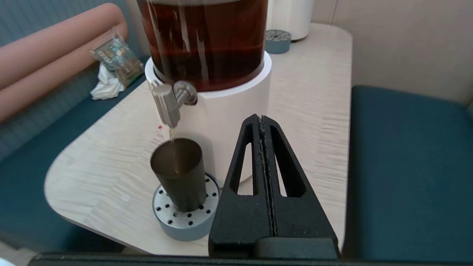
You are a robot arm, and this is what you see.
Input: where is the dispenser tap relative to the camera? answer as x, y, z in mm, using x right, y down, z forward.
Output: (-79, -46, 291)
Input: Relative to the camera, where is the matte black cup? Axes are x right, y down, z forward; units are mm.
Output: (-96, 37, 384)
